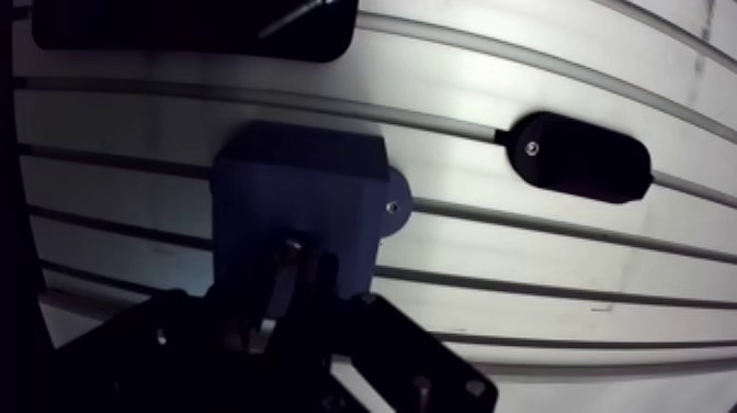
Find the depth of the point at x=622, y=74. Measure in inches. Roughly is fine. 8 inches
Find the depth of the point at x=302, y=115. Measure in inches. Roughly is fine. 9 inches
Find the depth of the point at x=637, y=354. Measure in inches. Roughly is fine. 12 inches
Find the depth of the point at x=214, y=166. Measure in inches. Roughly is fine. 7 inches
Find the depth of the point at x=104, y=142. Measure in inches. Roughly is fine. 9 inches
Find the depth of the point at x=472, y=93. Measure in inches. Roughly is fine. 9 inches
